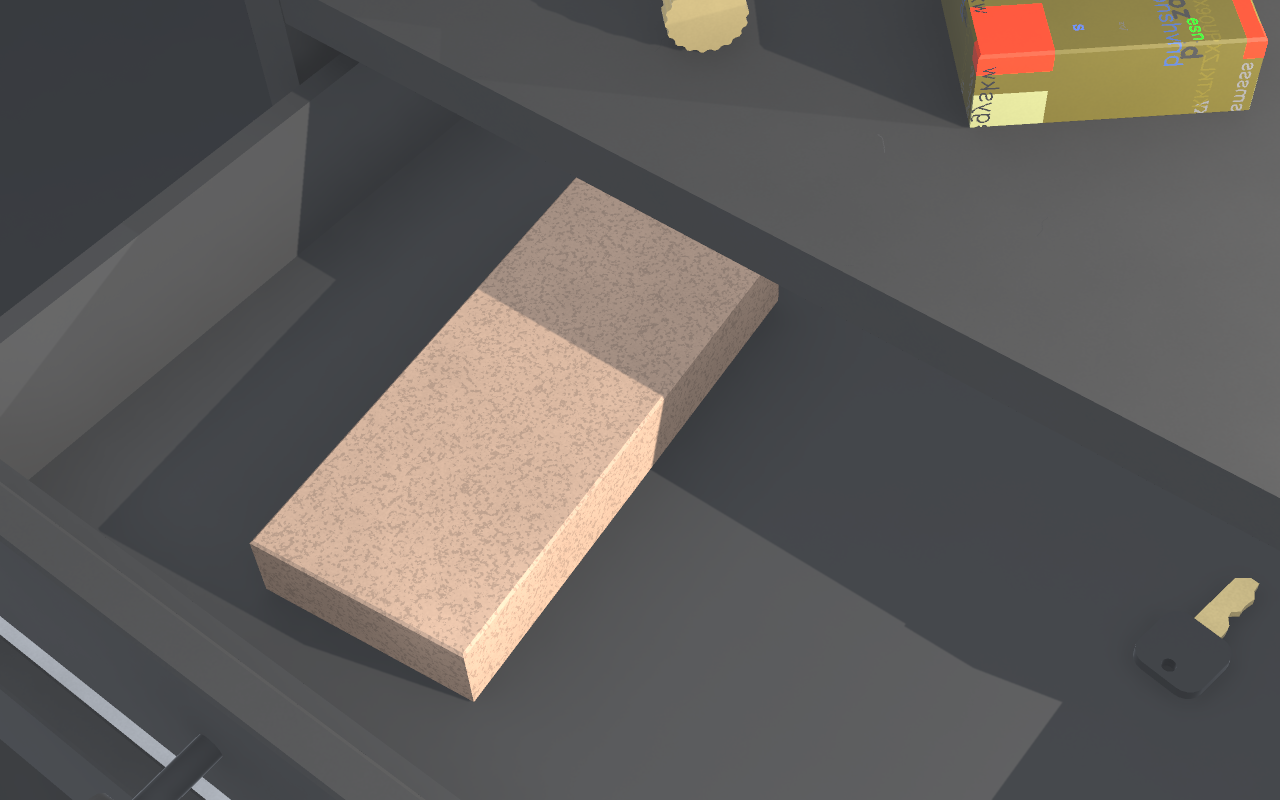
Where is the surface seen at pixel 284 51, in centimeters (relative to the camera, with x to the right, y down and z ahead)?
(-11.3, -11.1, 58.6)

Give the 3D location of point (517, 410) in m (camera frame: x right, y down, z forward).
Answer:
(-0.035, 0.003, 0.527)

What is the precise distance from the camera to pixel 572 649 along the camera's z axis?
504 mm

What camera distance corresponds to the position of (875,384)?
558 mm

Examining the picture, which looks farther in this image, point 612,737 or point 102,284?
point 102,284

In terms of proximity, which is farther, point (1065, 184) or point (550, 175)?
point (550, 175)

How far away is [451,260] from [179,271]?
0.088 meters

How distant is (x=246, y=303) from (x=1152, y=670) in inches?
11.77

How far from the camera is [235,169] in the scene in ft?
1.833

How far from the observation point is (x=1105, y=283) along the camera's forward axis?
46.7cm

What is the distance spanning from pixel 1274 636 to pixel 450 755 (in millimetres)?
223

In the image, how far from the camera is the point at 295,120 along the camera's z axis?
570 mm

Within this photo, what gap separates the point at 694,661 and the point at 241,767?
124 millimetres

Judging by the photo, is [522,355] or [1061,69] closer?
[1061,69]

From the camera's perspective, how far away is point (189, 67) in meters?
1.232

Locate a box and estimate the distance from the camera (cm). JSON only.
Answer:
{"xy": [512, 439], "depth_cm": 52.0}

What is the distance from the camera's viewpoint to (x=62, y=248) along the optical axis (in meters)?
1.130

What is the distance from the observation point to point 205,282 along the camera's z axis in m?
0.572
